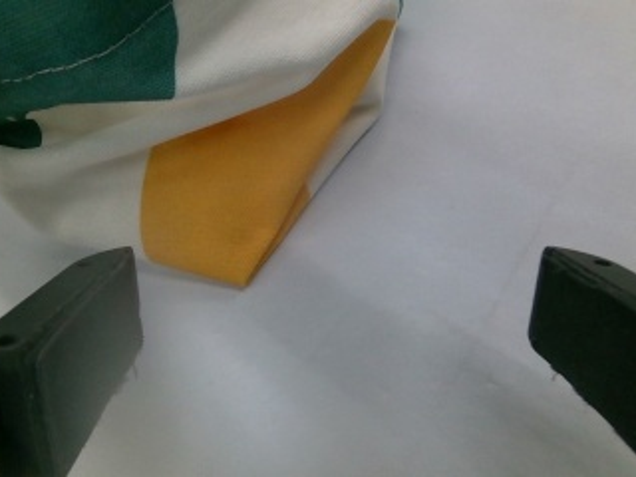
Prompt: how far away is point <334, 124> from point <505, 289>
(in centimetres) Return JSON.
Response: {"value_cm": 7.4}

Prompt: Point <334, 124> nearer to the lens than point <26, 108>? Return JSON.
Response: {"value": false}

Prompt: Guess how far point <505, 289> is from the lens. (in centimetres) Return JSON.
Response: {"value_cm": 13.4}

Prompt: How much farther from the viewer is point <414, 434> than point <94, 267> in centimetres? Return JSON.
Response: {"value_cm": 4.2}

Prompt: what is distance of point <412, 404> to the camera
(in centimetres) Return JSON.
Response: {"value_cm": 12.3}

